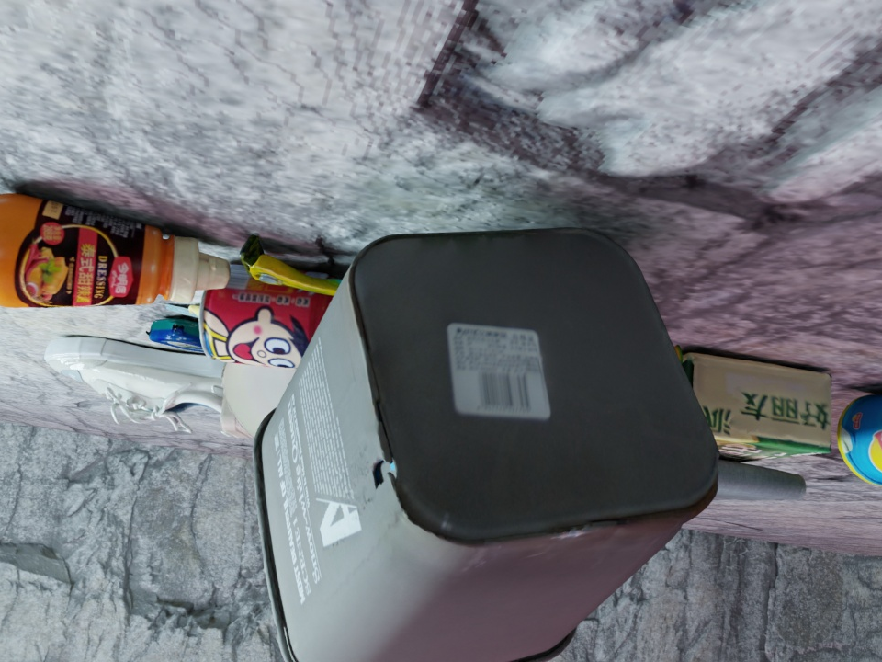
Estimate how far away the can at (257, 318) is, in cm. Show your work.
Edge pixels: (198, 313), (324, 313)
True span ≈ 8.4 cm
Apparent span = 324 - 198 = 126 px
Focal length ≈ 840 px
Depth = focal length × true span / apparent span = 840 × 8.4 / 126 = 56.0 cm
